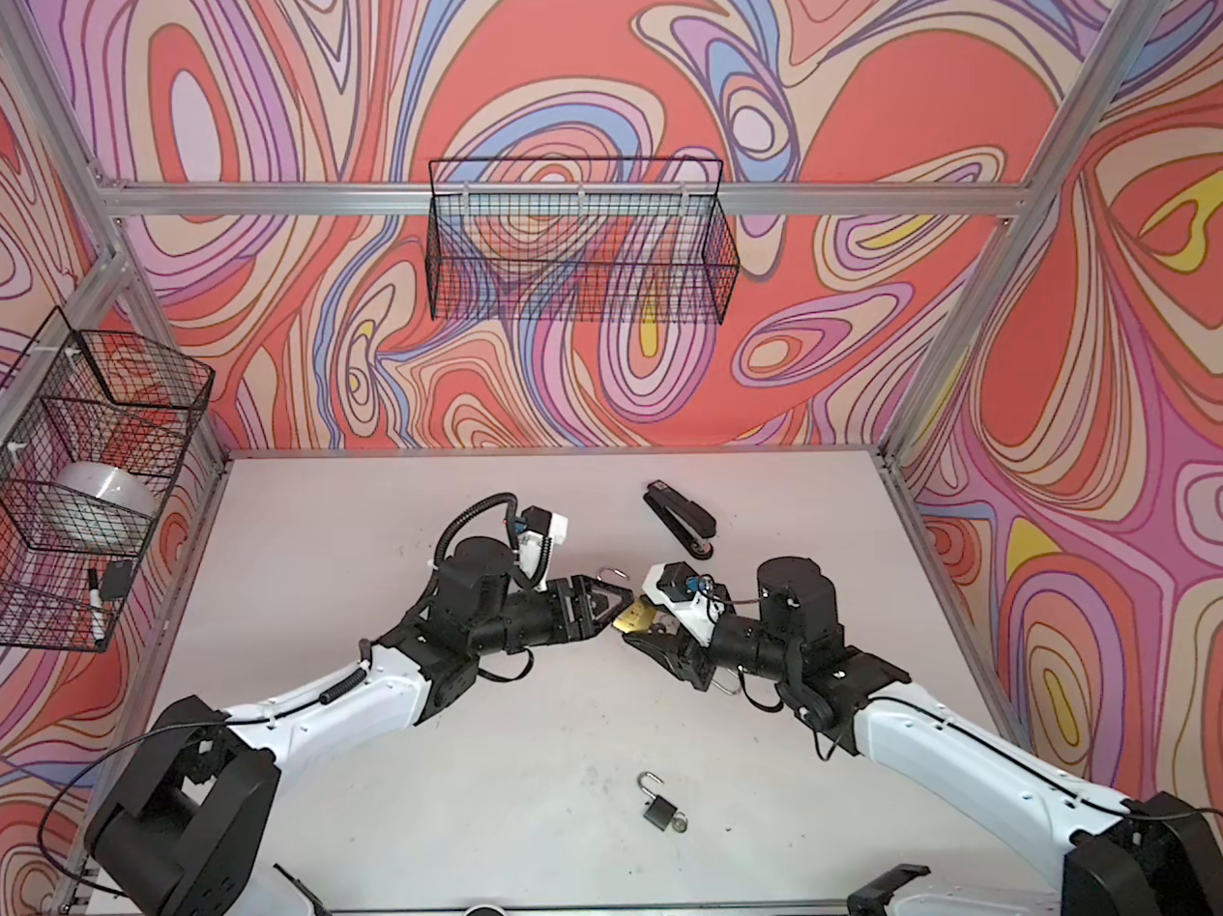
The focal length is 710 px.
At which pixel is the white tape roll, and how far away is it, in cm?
(106, 505), 70.7 cm
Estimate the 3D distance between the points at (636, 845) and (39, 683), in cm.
71.8
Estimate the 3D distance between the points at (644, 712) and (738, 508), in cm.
39.7
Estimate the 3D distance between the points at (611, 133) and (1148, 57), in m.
0.59
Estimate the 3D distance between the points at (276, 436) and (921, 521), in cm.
112.9
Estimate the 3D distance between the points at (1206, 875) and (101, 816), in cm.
68.4
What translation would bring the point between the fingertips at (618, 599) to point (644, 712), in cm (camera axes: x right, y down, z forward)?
5.3, 16.5, 13.9
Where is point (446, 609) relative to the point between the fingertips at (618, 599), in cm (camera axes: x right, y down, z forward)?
-17.8, -0.6, -13.7
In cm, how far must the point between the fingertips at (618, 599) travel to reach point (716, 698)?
26.3
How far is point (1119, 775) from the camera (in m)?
0.81
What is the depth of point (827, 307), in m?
1.09
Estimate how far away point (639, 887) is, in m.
0.80
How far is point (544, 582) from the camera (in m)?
0.73
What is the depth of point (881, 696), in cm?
59.2
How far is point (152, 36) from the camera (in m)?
0.80
